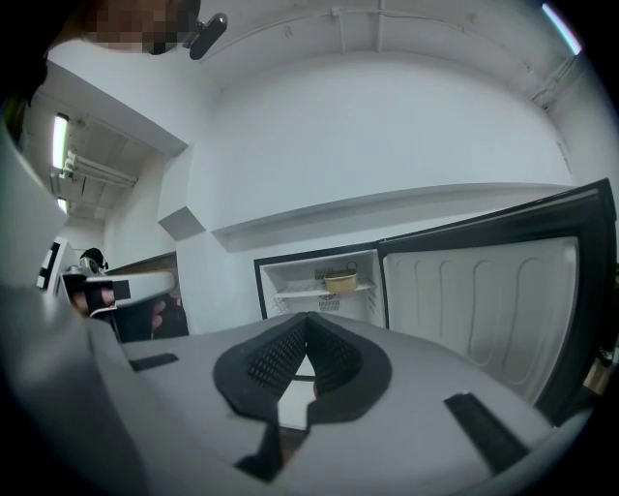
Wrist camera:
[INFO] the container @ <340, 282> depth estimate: 0.451m
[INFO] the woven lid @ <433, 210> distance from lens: Not in the image
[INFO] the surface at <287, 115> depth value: 0.809m
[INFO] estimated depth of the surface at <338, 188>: 0.719m
